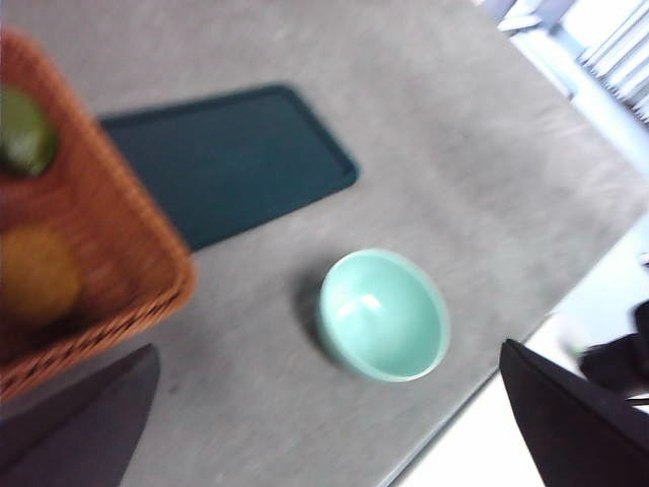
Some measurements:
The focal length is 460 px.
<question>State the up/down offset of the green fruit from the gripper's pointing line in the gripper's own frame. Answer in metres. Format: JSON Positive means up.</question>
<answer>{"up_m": 0.025}</answer>
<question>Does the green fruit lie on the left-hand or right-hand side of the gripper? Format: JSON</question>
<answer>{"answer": "left"}</answer>
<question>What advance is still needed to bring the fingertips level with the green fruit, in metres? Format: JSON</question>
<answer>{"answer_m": 0.244}</answer>
